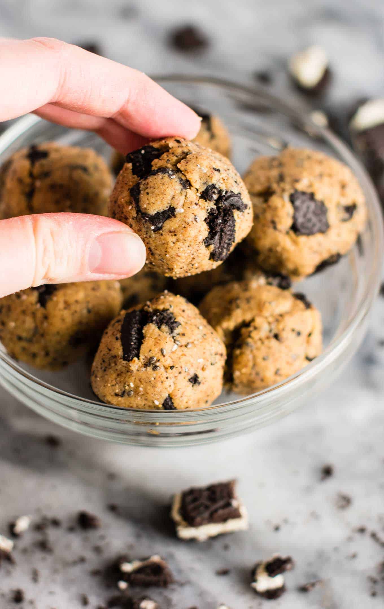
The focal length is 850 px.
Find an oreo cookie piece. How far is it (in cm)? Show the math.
Location: (208, 511)
Edges: (171, 517), (244, 507)
Apparent size = sqrt((244 - 171)^2 + (517 - 507)^2) = 74 px
True size: about 2.1 cm
Depth = focal length * true size / apparent size = 850 * 2.1 / 74 = 24.1 cm
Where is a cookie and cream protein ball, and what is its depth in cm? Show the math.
Location: (182, 205)
Edges: (130, 154), (229, 252)
Apparent size = sqrt((229 - 130)^2 + (252 - 154)^2) = 139 px
True size: about 3.3 cm
Depth = focal length * true size / apparent size = 850 * 3.3 / 139 = 20.2 cm
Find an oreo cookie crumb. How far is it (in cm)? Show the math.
Location: (221, 221)
Edges: (218, 260), (224, 192)
Apparent size = sqrt((224 - 218)^2 + (260 - 192)^2) = 68 px
True size: about 1.6 cm
Depth = focal length * true size / apparent size = 850 * 1.6 / 68 = 20.0 cm
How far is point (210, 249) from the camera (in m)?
0.206
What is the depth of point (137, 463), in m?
0.262
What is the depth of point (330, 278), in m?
0.276
